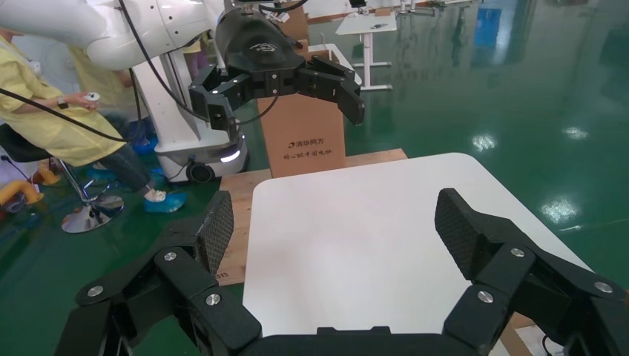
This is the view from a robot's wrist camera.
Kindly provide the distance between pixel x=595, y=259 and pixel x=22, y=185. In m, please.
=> Approx. 3.37m
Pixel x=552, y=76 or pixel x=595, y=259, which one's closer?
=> Pixel x=595, y=259
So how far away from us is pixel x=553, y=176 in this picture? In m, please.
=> Approx. 1.80m
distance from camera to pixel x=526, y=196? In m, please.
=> Approx. 1.69m
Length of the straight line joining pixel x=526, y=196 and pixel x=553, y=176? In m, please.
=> Approx. 0.27m
